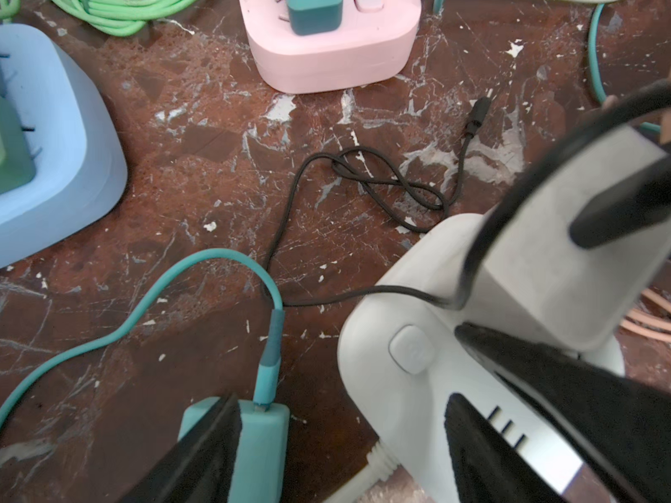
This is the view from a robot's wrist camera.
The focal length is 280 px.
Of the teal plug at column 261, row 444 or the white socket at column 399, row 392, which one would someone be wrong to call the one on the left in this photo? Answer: The white socket.
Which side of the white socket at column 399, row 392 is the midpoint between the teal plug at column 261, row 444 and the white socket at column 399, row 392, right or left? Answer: Left.
